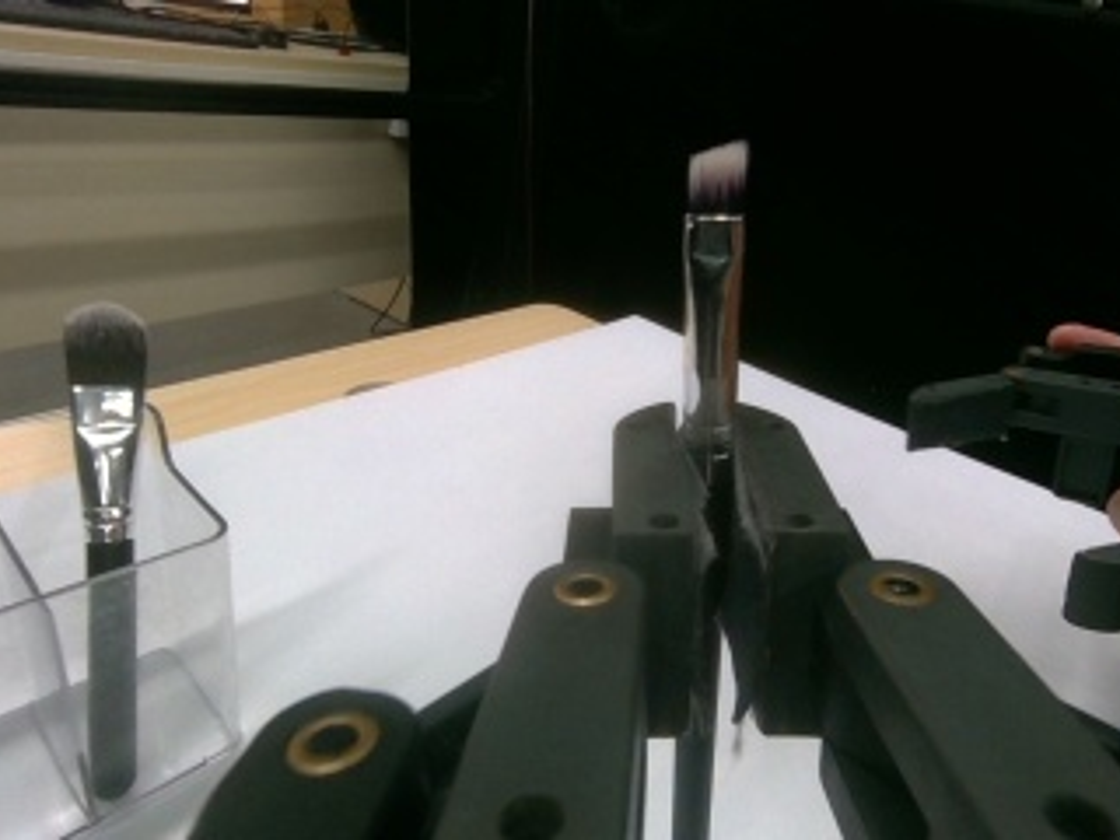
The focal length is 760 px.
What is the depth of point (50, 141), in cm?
119.6
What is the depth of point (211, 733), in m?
0.232
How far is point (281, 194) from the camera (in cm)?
155.1
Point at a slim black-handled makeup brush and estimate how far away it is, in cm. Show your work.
Position in the image: (103, 327)
Edge pixels: (104, 796), (105, 306)
Size in the image = √((105 - 104)² + (796 - 306)²) = 490 px
True size ≈ 13.9 cm
Distance from the camera = focal length × true size / size in the image = 760 × 13.9 / 490 = 21.6 cm
